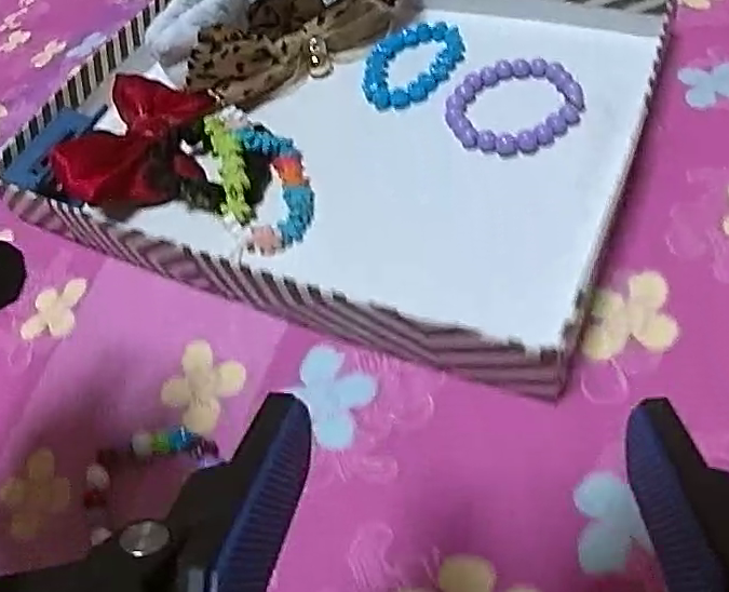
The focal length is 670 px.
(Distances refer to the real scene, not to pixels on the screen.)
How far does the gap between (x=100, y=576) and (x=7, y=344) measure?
27.5 cm

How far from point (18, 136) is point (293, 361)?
23.2 cm

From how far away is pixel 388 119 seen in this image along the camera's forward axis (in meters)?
0.323

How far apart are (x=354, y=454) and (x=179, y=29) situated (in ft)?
0.891

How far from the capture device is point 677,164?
0.263 meters

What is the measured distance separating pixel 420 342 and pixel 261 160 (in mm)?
142

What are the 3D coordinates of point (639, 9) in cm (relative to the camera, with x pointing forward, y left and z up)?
(30.3, -14.3, 15.1)

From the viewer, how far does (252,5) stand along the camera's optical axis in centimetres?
39.7

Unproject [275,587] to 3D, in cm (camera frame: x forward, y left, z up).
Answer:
(20.5, 3.2, -9.7)

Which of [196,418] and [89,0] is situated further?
[89,0]

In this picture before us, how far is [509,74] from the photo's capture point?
1.042ft

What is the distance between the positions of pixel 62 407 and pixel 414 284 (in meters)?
0.166

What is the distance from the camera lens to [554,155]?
0.281 meters

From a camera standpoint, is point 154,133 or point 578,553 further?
point 154,133

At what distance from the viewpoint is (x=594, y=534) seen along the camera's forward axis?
18.8 centimetres

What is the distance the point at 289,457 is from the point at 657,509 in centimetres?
6.1

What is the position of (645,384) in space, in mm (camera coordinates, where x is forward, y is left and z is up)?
(211, -95, -32)

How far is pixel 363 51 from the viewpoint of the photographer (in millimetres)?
364

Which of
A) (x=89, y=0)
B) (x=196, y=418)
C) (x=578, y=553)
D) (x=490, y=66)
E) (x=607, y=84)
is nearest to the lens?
(x=578, y=553)

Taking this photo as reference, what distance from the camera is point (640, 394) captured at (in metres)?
0.210

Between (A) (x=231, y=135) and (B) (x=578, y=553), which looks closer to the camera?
(B) (x=578, y=553)

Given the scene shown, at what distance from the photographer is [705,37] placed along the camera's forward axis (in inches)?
12.15

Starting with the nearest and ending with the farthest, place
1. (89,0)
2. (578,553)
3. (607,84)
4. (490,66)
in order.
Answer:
(578,553) → (607,84) → (490,66) → (89,0)
